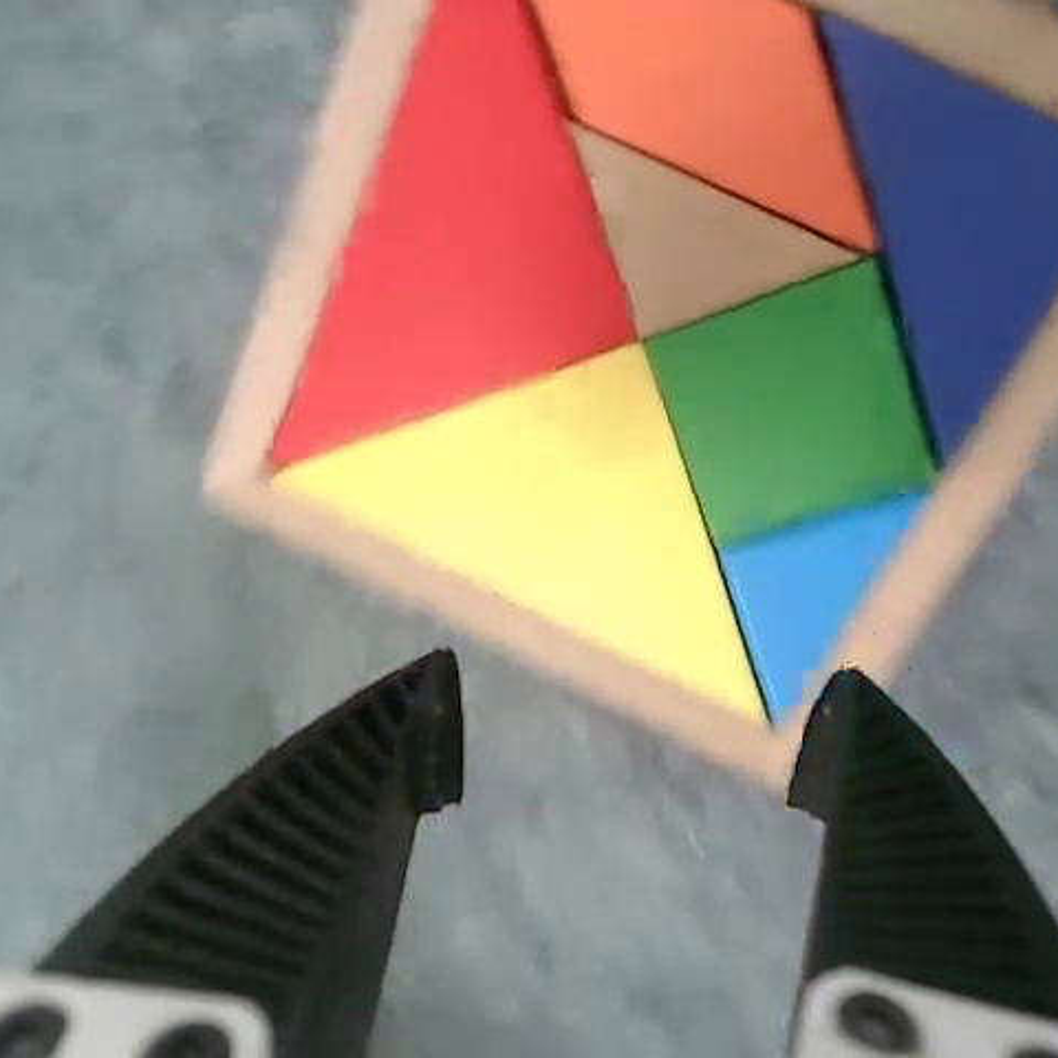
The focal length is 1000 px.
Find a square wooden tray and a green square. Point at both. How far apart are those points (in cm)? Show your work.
Square wooden tray: at (320, 267), depth ≈ 18.9 cm
Green square: at (785, 408), depth ≈ 17.2 cm
Gap across the image ≈ 8.8 cm
Depth gap = 18.9 - 17.2 = 1.7 cm
Total distance = √(gap across the image² + depth gap²) = √(8.8² + 1.7²) = 9.0 cm
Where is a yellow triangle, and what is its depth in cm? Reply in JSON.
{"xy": [543, 508], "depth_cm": 19.0}
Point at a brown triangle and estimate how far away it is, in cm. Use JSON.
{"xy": [697, 243], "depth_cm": 16.8}
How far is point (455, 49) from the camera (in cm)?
17.2
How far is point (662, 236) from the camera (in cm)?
17.0
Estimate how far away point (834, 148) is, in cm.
15.9
